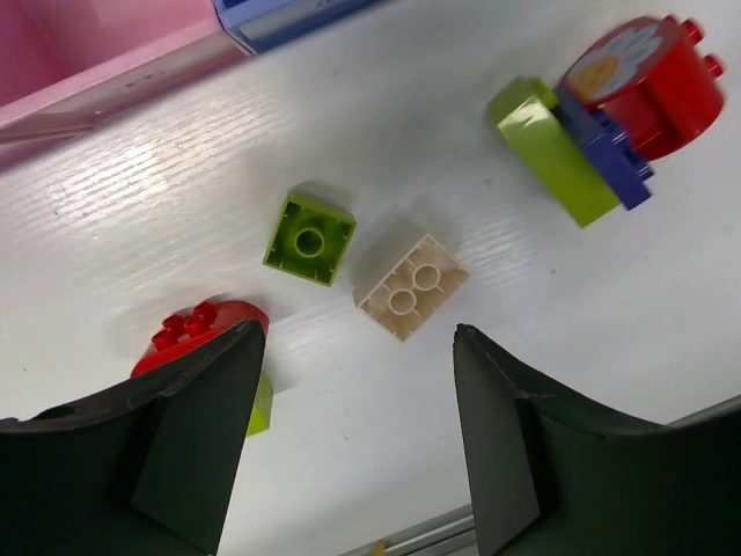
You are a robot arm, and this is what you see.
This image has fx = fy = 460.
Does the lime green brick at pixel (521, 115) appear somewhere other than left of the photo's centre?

Yes.

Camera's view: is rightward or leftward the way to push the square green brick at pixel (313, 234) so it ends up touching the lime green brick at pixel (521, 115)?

Rightward.

